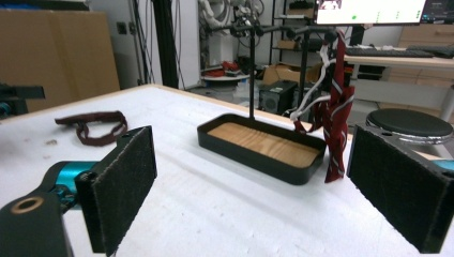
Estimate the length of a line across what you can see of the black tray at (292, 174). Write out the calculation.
Actual size ≈ 20.5 cm
Edges: (197, 129), (319, 165)
Apparent size = √((319 - 197)² + (165 - 129)²) = 127 px
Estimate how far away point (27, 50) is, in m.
1.469
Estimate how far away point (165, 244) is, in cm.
23.1
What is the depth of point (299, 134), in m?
0.386
